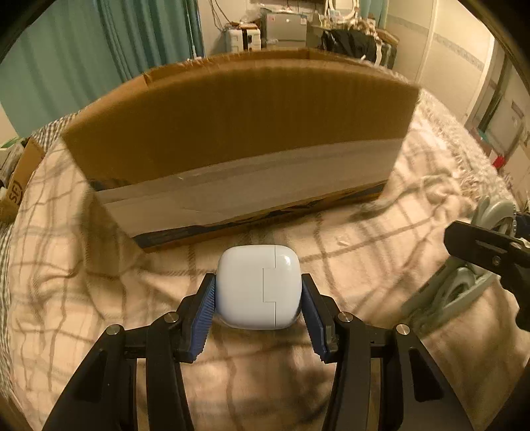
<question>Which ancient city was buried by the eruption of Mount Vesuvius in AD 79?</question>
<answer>Pompeii</answer>
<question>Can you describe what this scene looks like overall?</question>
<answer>A black two-fingered gripper reaches in from the bottom, with a small white rounded object between its fingertips. A large brown and white box sits on rumpled plaid fabric just beyond it, and part of another gripper shows on the right. There are teal curtains and some white items in the background.</answer>
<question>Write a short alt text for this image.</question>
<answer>A black gripper with a white rounded object between its fingers, in front of a brown and white box on plaid fabric.</answer>
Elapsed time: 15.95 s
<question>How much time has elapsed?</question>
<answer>The elapsed time is 15.95 s.</answer>
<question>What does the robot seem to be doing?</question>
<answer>Handling a small white object</answer>
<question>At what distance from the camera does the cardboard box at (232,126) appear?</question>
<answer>About 8.1 cm from the camera.</answer>
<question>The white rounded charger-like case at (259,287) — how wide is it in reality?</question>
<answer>Around 4.7 cm across.</answer>
